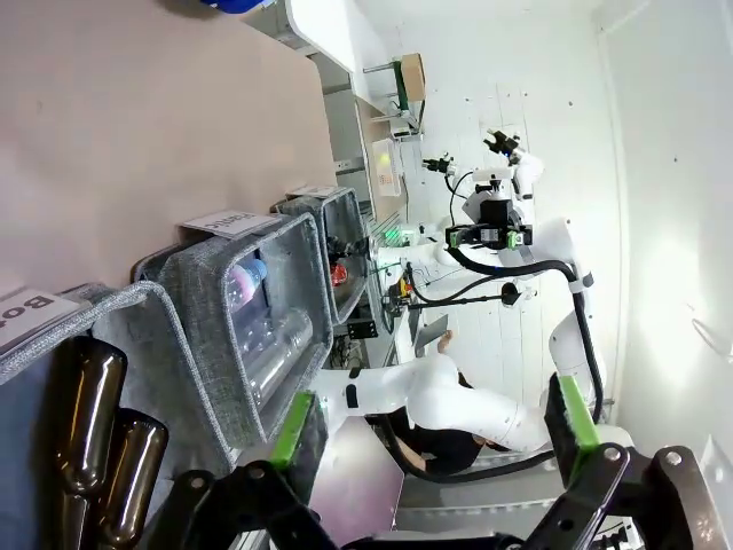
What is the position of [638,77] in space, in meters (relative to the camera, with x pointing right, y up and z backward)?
(2.171, 1.628, -2.529)

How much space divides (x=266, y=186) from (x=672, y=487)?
0.689 m

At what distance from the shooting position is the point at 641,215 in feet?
9.970

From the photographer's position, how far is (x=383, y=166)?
2.227 metres

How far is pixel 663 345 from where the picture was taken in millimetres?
2940

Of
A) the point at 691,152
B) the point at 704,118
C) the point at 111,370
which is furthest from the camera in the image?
the point at 691,152

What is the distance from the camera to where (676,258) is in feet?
8.597

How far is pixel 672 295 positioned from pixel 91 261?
3.656 meters

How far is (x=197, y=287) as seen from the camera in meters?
0.362

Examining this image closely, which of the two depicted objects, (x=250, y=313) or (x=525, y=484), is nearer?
(x=250, y=313)

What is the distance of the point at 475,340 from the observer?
4097mm

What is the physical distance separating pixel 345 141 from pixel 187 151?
61.19 inches

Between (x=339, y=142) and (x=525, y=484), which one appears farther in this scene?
(x=525, y=484)

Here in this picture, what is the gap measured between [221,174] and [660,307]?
3651 mm

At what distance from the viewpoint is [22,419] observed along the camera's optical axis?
220 mm

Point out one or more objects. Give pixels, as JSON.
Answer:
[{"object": "basket", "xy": [332, 206]}]

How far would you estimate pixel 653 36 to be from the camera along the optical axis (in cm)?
212.9

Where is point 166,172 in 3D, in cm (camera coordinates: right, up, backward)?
(-23.1, 12.6, -43.1)
